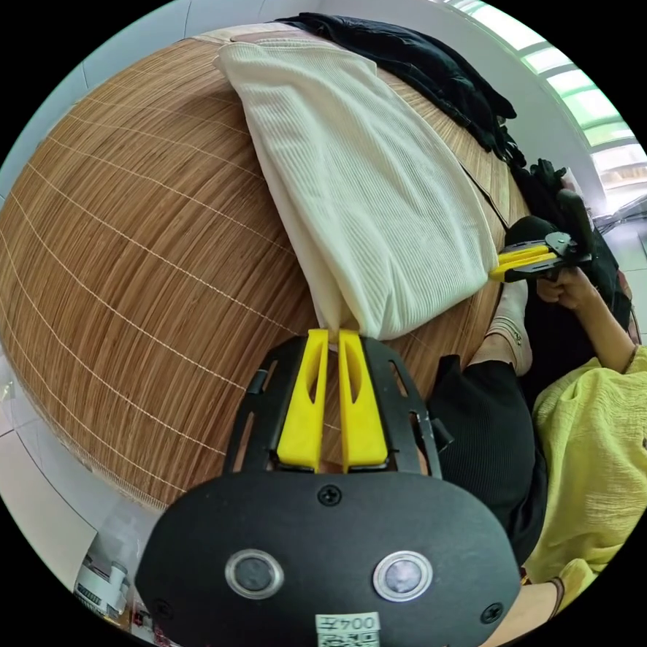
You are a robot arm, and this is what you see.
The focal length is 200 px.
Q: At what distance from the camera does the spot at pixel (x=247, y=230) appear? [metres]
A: 0.224 m
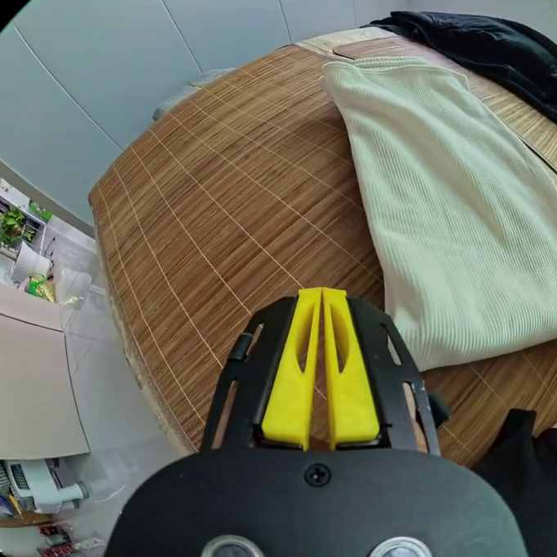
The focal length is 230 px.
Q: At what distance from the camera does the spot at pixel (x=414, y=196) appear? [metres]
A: 0.291 m
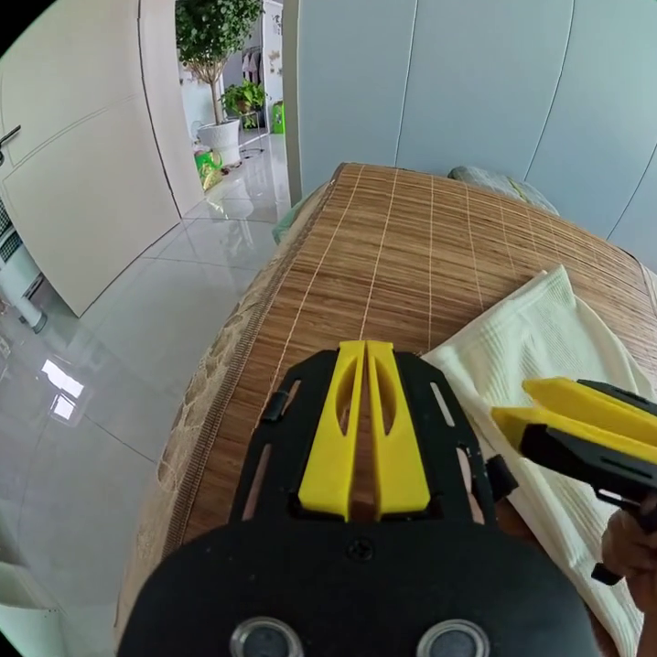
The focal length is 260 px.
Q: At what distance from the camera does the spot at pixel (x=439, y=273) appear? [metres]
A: 0.366 m
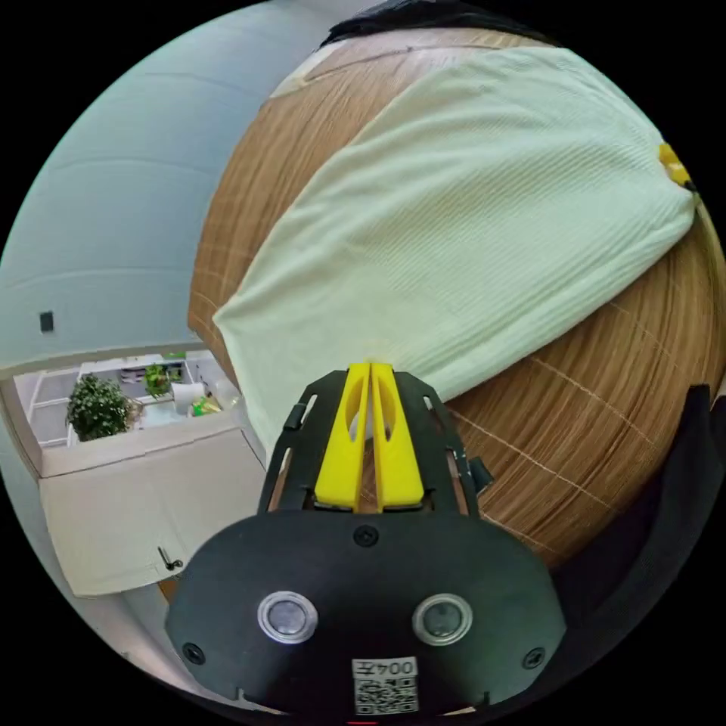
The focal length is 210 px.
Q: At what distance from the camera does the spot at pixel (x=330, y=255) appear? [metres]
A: 0.236 m
